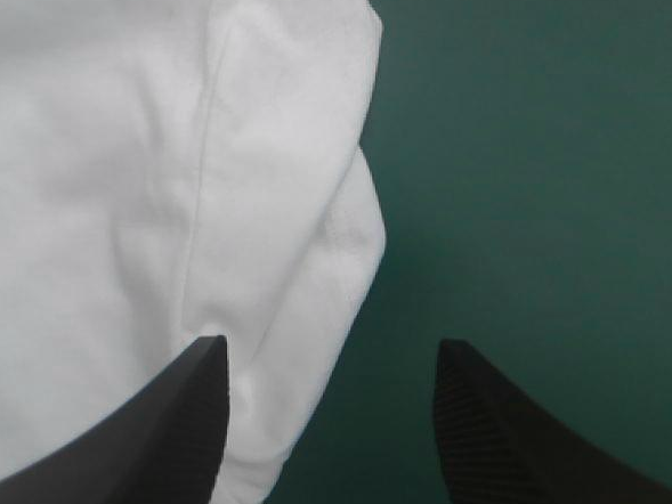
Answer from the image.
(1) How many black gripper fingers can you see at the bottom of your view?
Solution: Two
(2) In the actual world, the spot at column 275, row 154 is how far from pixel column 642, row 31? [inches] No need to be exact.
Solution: 6 inches
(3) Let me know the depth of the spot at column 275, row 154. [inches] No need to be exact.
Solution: 8 inches
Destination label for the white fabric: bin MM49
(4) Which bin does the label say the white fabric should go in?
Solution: Bin MM49
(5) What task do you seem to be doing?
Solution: I seem to be handling a piece of white fabric, perhaps to fold it or pick it up.
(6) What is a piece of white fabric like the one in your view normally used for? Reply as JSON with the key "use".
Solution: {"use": "wiping, covering or wearing, depending on what kind of fabric item it is"}
